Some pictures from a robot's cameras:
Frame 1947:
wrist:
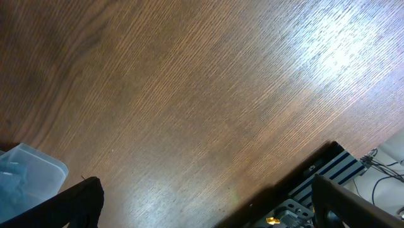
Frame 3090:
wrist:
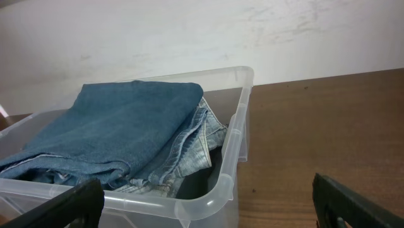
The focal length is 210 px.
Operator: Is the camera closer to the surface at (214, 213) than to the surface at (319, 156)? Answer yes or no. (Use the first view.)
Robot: No
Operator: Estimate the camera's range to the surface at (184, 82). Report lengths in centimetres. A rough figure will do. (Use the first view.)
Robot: Approx. 24 cm
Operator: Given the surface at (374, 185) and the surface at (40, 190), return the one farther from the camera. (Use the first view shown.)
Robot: The surface at (374, 185)
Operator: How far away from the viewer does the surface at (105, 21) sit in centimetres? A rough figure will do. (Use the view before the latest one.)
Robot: Approx. 21 cm
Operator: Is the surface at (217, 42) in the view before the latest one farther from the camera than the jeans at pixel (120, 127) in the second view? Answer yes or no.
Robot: No
